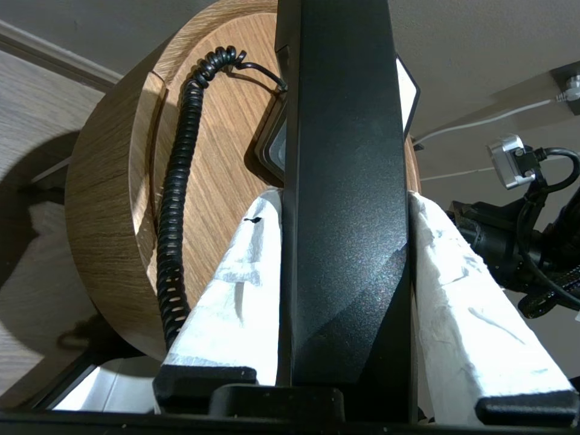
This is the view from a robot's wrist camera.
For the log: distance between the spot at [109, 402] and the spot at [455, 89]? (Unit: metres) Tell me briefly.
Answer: Roughly 0.779 meters.
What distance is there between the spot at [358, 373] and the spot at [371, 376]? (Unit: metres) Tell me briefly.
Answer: About 0.003 meters apart.
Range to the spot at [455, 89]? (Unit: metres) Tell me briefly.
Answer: Estimated at 0.720 meters.
